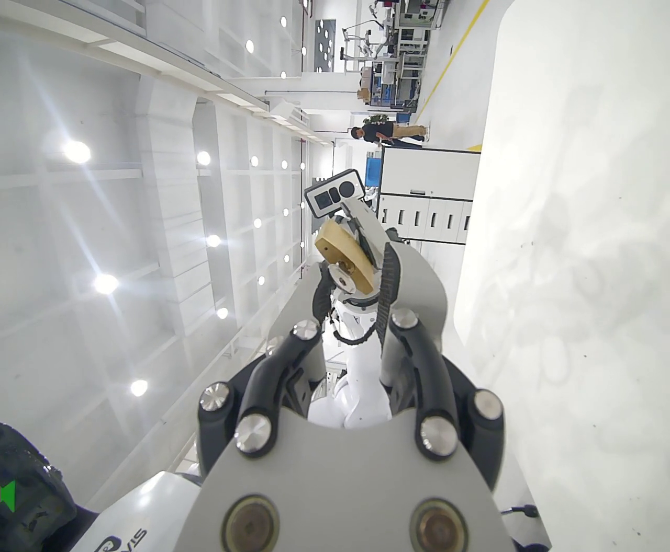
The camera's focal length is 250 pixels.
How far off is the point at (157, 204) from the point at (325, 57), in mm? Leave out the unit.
5390

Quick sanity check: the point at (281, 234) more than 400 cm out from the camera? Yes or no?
Yes.

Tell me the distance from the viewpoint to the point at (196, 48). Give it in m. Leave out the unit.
3.36

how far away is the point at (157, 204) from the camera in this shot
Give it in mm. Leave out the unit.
3193

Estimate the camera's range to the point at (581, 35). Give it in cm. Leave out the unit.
23

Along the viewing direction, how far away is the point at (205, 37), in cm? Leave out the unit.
348

